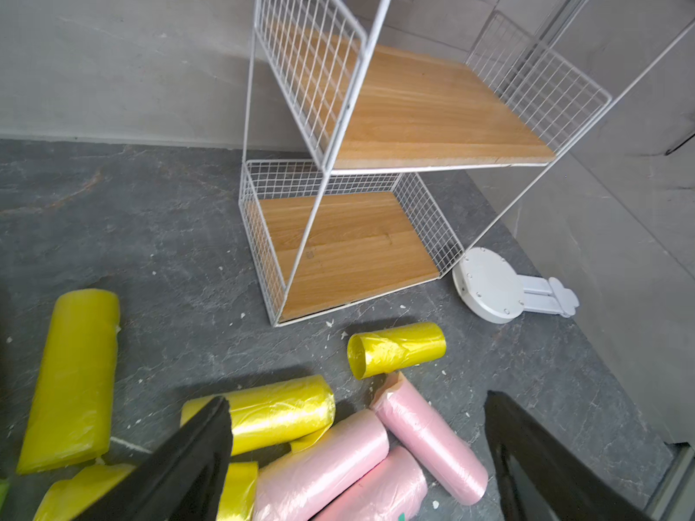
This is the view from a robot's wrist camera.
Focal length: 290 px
1. To push the pale pink roll at (402,409) toward the shelf-side yellow roll at (286,411), which side of the pale pink roll at (402,409) does my hand go on, right or left, from the camera's view? Format: JSON
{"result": "right"}
2. Which side edge of the image is the shelf-side yellow roll at (286,411) not nearer to than the pale pink roll at (402,409), left or right? Format: JSON
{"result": "right"}
3. Facing the lens head-on, would the glossy yellow roll at (69,422) be off to your left or right? Format: JSON
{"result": "right"}
4. If the camera were focused on the pale pink roll at (402,409), would switching to the glossy yellow roll at (69,422) mean focusing nearer? Format: JSON
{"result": "yes"}
5. Of the statements the pale pink roll at (402,409) is nearer or the glossy yellow roll at (69,422) is nearer, regarding closeness to the lens, which one is an error? Format: JSON
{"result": "the pale pink roll is nearer"}
